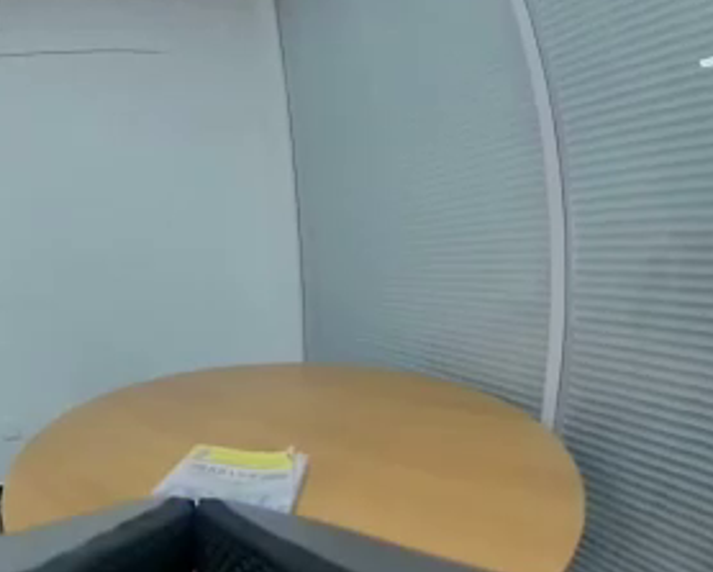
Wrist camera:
[request] Let me know the depth of point 380,47. Use a full sentence.
[reply] In this image, the depth of point 380,47 is roughly 1.23 m.
[request] Let me know the depth of the book at pixel 237,473. Use a full sentence.
[reply] In this image, the depth of the book at pixel 237,473 is roughly 0.50 m.
[request] Let me know the depth of point 416,529. Use a full sentence.
[reply] In this image, the depth of point 416,529 is roughly 0.44 m.
[request] Let me know the depth of point 388,178. Use a full sentence.
[reply] In this image, the depth of point 388,178 is roughly 1.28 m.
[request] Let me know the depth of point 183,329. Use a full sentence.
[reply] In this image, the depth of point 183,329 is roughly 1.69 m.
[request] Let me know the depth of point 332,219. Use a full sentence.
[reply] In this image, the depth of point 332,219 is roughly 1.54 m.
